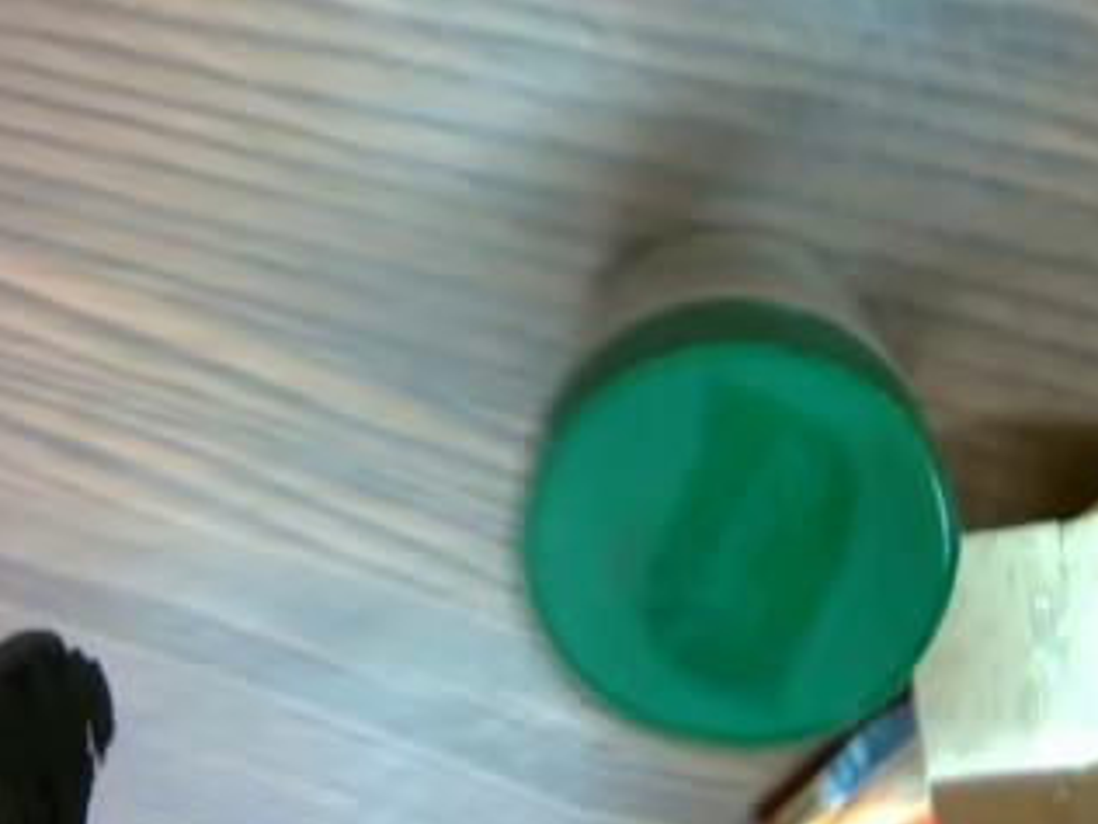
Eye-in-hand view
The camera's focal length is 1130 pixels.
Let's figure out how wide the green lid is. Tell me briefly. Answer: The real-world width of the green lid is close to 2.5 inches.
